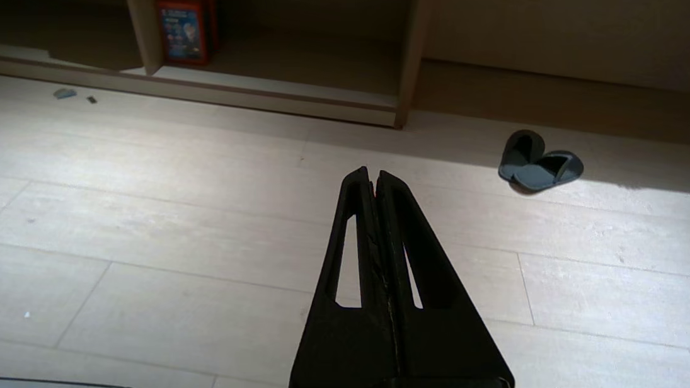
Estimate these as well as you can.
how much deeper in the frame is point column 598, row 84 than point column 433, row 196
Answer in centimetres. About 54.1 centimetres
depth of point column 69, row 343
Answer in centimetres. About 72.0 centimetres
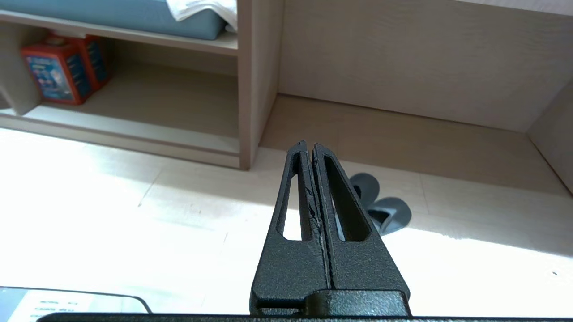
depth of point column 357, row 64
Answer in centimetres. About 122.2 centimetres
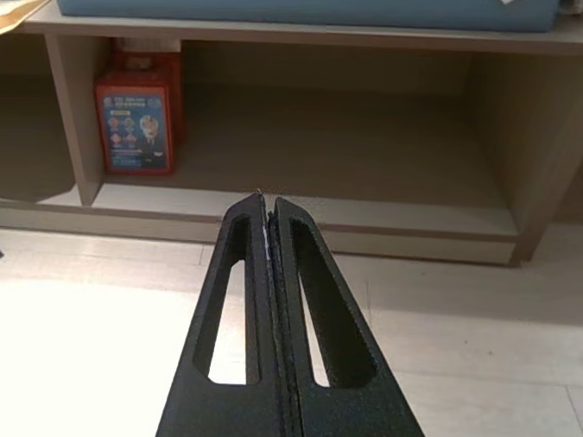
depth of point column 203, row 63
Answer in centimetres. About 134.6 centimetres
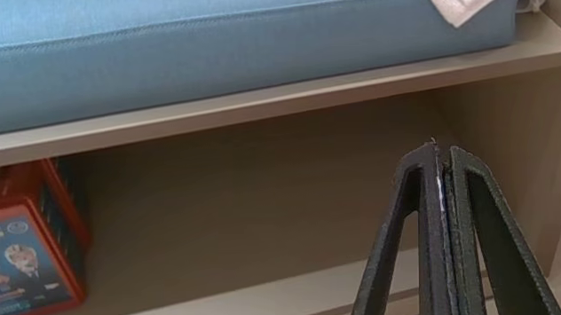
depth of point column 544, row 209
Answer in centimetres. About 74.3 centimetres
